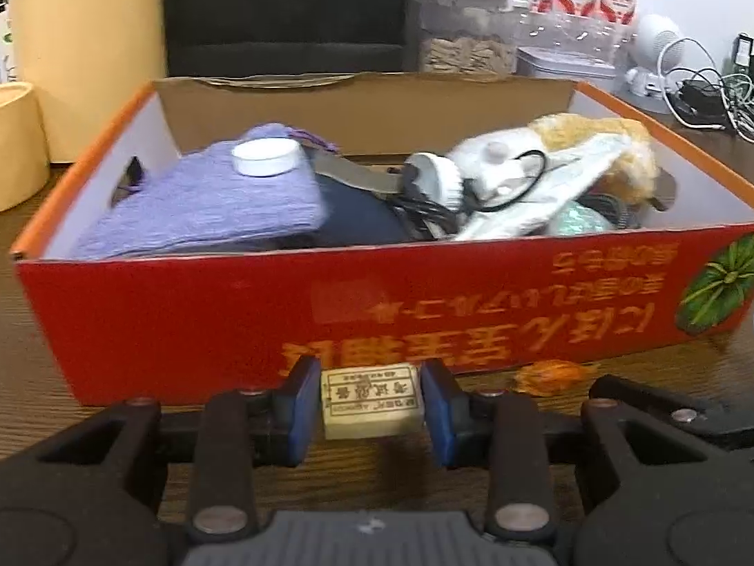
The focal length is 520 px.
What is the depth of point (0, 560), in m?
0.04
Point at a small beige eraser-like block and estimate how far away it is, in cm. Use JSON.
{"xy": [369, 400], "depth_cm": 13.9}
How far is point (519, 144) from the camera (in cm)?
29.6
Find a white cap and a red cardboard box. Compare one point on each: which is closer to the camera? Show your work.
White cap: at (266, 157), depth ≈ 22.0 cm
Red cardboard box: at (169, 305), depth ≈ 15.1 cm
Comparison: 15.1 < 22.0
Closer: red cardboard box
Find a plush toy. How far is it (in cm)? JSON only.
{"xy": [634, 170], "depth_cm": 26.1}
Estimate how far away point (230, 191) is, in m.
0.20
